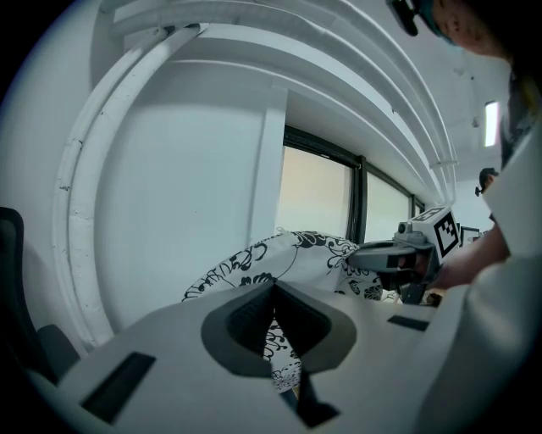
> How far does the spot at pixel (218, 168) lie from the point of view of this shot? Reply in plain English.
0.465 metres.
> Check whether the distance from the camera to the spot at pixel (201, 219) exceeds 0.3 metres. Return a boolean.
True
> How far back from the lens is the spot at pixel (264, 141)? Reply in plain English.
I'd say 0.502 metres.
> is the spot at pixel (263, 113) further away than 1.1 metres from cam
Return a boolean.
False
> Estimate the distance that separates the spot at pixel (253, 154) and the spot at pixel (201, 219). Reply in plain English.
Best guess: 0.339 metres.
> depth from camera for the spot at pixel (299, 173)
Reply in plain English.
Close to 0.952 metres.
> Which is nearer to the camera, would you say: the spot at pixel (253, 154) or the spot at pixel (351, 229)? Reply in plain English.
The spot at pixel (253, 154) is closer to the camera.
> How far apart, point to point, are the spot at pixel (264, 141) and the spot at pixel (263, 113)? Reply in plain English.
Roughly 0.176 metres in a straight line.
